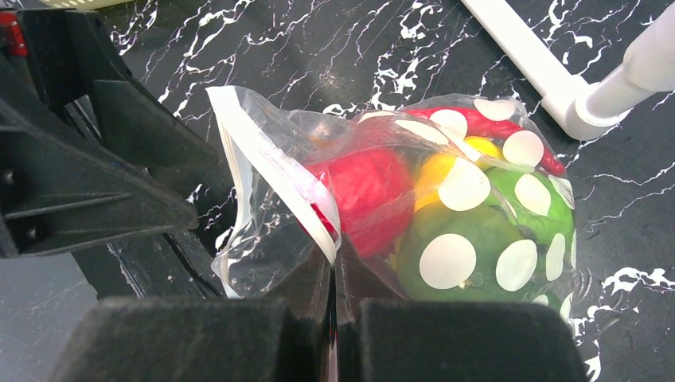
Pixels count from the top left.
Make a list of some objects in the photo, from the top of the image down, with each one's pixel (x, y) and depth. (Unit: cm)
1. white plastic stand: [584, 111], 24.5 cm
2. yellow toy vegetable: [435, 169], 17.1 cm

